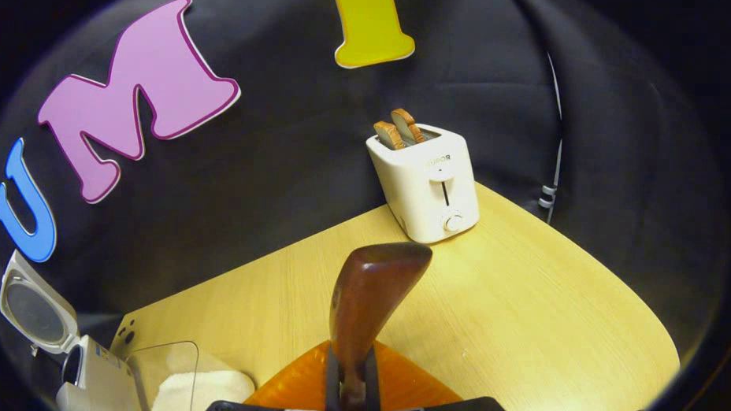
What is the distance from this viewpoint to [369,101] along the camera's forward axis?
422 mm

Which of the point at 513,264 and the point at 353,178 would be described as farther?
the point at 353,178

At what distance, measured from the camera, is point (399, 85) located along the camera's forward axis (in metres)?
0.43

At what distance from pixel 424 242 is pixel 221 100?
39.9 cm

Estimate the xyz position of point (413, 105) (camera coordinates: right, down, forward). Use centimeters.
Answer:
(9.7, -22.8, 46.1)

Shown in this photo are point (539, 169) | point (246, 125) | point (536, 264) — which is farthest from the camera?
point (539, 169)

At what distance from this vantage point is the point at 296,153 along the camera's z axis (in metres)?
0.43

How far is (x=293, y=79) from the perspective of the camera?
343mm

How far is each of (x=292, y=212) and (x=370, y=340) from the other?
0.43 m

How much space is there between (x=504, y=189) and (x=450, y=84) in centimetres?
29.8

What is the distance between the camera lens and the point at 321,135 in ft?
1.40

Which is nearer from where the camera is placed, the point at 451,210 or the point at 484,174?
the point at 451,210

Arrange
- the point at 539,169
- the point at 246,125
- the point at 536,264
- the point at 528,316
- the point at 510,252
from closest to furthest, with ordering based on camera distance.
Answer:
1. the point at 528,316
2. the point at 536,264
3. the point at 510,252
4. the point at 246,125
5. the point at 539,169

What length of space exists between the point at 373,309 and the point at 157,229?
19.94 inches

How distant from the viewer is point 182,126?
291 millimetres

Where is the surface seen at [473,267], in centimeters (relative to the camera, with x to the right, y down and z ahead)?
(15.3, 9.3, 32.0)

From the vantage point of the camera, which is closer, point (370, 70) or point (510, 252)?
point (510, 252)

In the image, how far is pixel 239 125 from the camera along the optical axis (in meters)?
0.35

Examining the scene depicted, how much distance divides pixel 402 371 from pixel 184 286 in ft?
2.10

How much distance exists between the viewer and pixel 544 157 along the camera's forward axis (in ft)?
1.53

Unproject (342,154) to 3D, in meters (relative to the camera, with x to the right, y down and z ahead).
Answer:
(-0.042, -0.109, 0.465)

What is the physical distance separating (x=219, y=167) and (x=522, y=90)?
61.1 cm

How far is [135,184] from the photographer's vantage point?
0.997 feet
